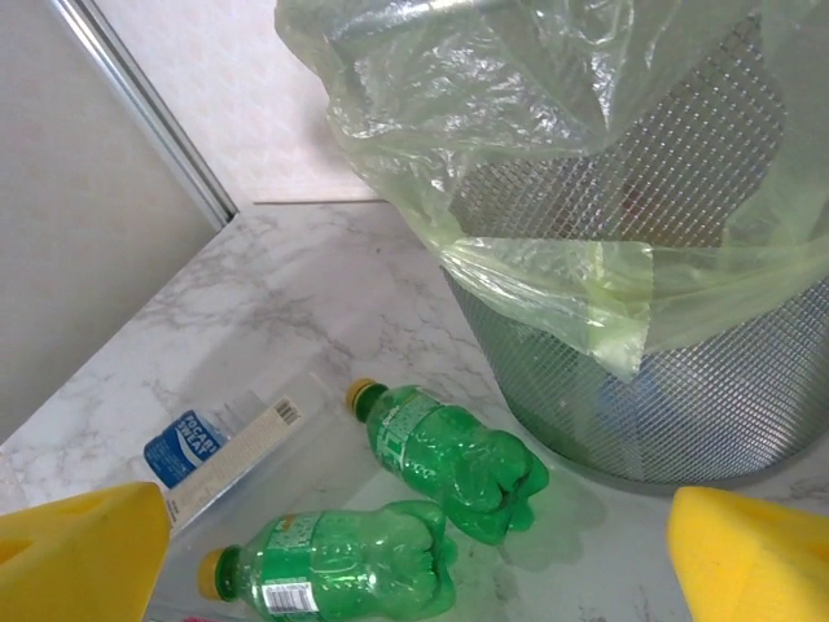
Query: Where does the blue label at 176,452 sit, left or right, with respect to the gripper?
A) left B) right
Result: A) left
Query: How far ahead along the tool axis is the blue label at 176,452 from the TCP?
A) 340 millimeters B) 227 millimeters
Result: B) 227 millimeters
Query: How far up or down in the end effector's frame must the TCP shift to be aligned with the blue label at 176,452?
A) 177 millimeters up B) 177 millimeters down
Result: B) 177 millimeters down
